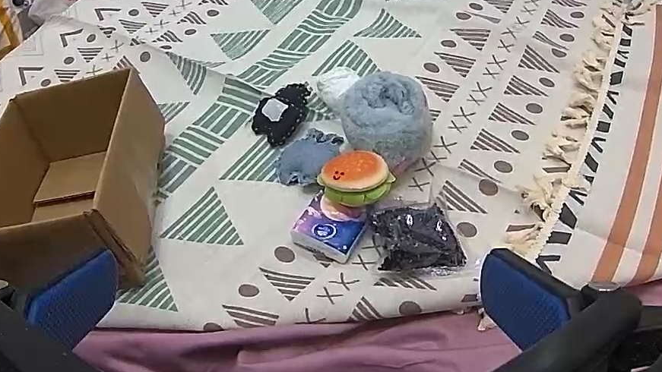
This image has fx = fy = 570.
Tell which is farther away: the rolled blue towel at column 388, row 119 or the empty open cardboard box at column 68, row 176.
the empty open cardboard box
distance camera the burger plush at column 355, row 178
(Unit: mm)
around 446 mm
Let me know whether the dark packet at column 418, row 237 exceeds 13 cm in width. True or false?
false
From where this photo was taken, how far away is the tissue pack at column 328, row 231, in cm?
around 45.7 cm
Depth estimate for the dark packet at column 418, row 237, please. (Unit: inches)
around 16.8 in
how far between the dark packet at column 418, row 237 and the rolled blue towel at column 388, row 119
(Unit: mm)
around 105 mm
